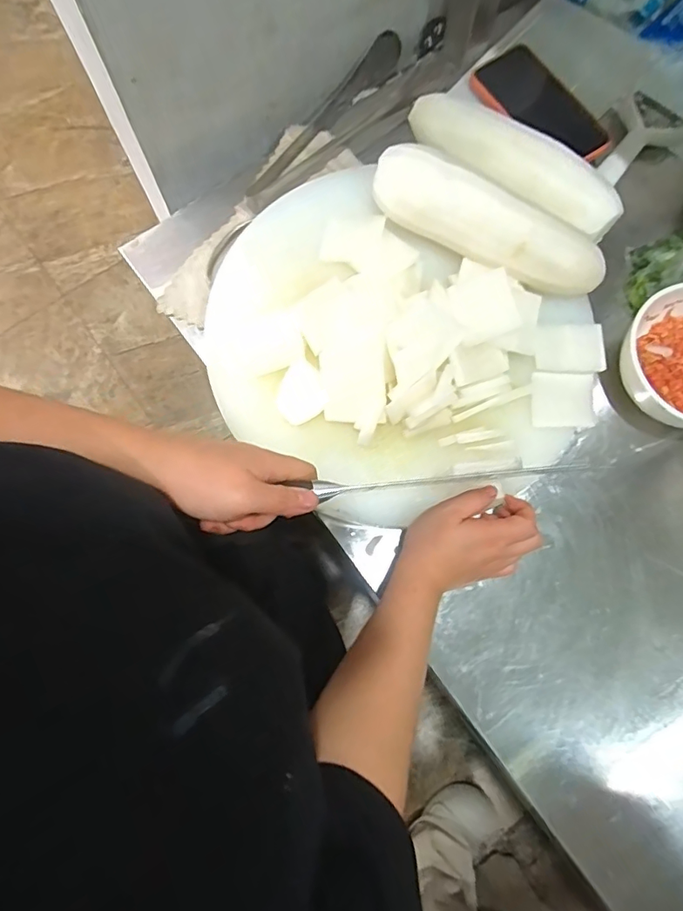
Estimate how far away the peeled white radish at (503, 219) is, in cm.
47.3
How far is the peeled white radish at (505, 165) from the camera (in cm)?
53.7
